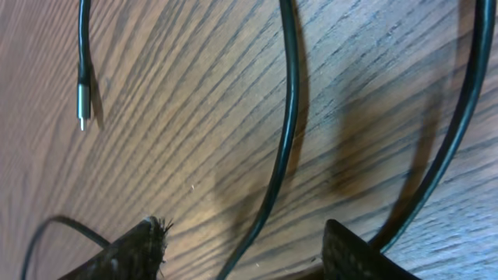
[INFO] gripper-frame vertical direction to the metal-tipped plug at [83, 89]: up
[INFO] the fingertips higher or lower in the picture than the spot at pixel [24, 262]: higher
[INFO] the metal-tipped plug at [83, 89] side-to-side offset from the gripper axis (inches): left by 4.2
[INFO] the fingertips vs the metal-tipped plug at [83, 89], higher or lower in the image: lower
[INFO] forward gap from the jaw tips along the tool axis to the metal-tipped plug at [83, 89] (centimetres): 8.9
